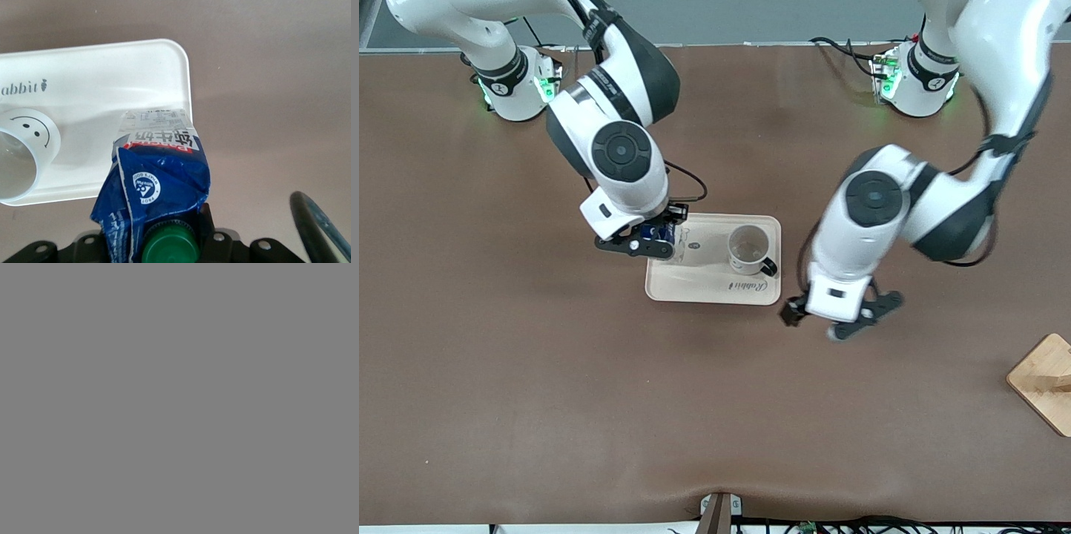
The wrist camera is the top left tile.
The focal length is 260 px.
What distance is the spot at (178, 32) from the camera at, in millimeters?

328 millimeters

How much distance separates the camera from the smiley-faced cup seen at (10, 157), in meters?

0.349 meters

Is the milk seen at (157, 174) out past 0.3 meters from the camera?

nope

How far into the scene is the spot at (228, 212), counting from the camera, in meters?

0.440 meters

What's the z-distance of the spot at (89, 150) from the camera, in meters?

0.375 meters

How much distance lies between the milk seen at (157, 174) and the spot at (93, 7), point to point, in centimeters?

26.6 centimeters

